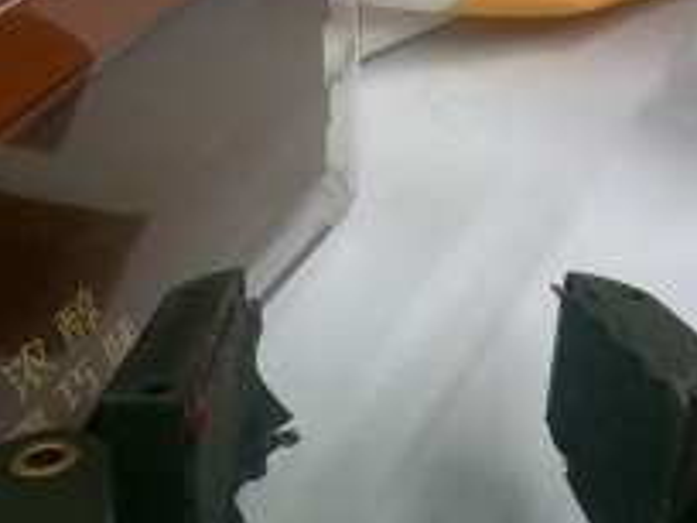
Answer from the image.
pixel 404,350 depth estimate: 133 millimetres.
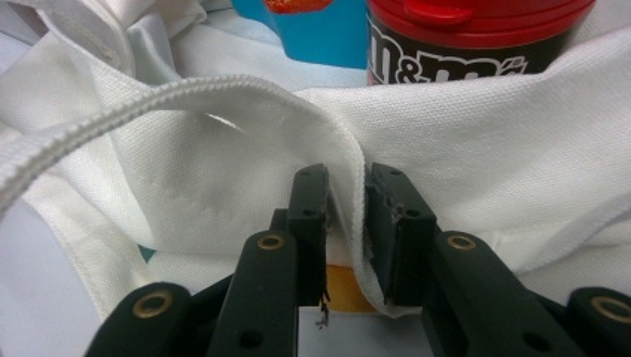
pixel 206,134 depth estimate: 86 millimetres.
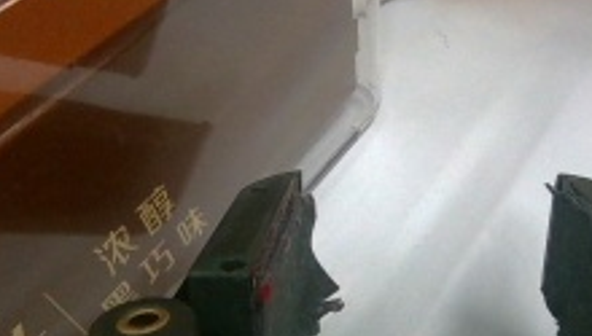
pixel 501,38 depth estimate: 165 millimetres.
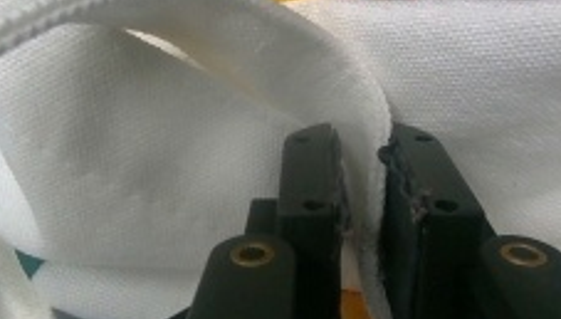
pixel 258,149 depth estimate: 93 millimetres.
